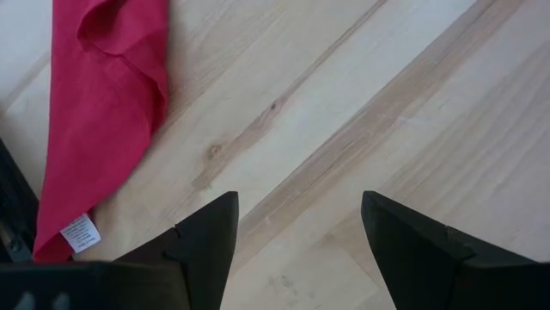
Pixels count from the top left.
(1) With pixel columns counted from the left edge, is the centre column minus the red cloth at (109,93)'s column negative or positive?
Solution: positive
(2) For a person standing where the camera is and facing the same way, which hand, left or right, is nearer to the red cloth at (109,93)?
Solution: left
